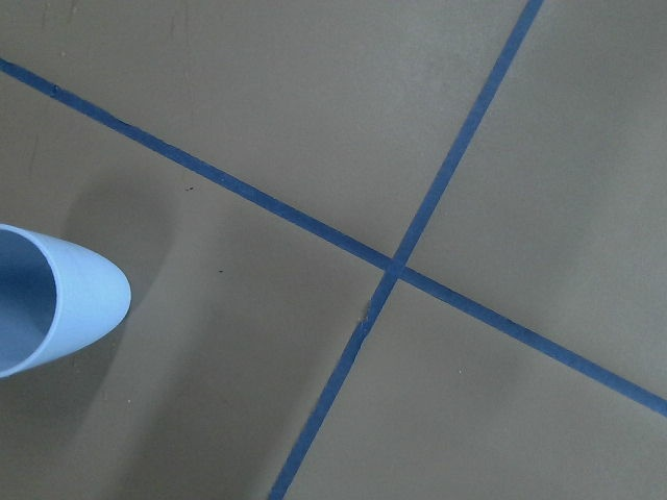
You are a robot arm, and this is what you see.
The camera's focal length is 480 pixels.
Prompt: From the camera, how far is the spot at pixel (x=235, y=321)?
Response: The spot at pixel (x=235, y=321) sits about 341 mm away.

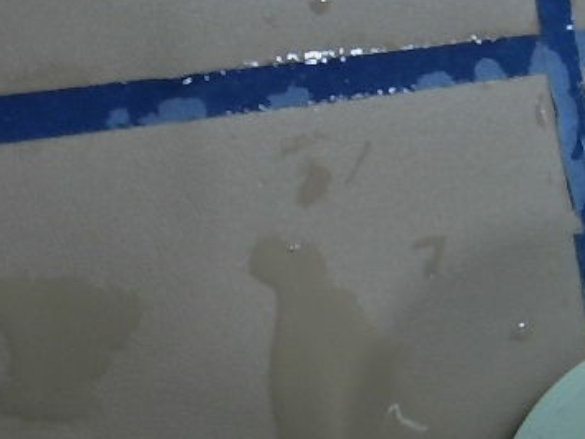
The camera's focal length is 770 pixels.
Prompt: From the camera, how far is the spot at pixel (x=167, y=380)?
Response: The spot at pixel (x=167, y=380) sits about 167 mm away.

